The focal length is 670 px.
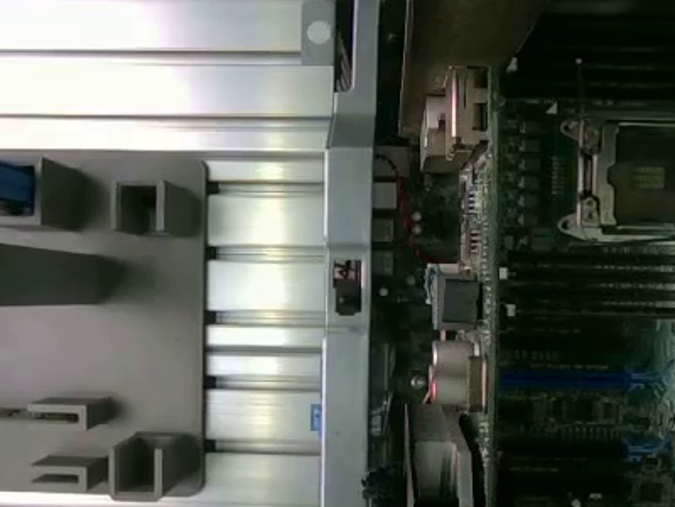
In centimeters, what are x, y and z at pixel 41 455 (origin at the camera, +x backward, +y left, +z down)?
(-42.0, 18.3, 12.5)

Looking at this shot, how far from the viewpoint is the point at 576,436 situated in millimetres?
367

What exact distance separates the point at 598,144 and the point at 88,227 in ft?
1.011

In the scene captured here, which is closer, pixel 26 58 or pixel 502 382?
pixel 502 382

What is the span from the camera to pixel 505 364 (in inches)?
14.69

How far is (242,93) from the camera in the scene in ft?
1.380

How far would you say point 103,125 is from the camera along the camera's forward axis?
0.432m

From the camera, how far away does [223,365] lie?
41.5cm

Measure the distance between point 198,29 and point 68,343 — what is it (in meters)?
0.208

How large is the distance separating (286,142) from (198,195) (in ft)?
0.204

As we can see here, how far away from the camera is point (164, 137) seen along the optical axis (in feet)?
1.399

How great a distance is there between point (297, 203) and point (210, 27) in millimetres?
120

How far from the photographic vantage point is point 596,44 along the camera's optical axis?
37.5 centimetres

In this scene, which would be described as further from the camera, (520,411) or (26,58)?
(26,58)

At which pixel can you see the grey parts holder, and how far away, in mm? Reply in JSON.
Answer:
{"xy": [120, 365], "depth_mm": 418}

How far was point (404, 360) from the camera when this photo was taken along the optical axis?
0.381 metres

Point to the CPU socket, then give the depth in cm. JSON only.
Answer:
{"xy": [648, 176], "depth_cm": 36.6}

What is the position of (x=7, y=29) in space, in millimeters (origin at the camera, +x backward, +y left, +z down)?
(-443, 204, -138)
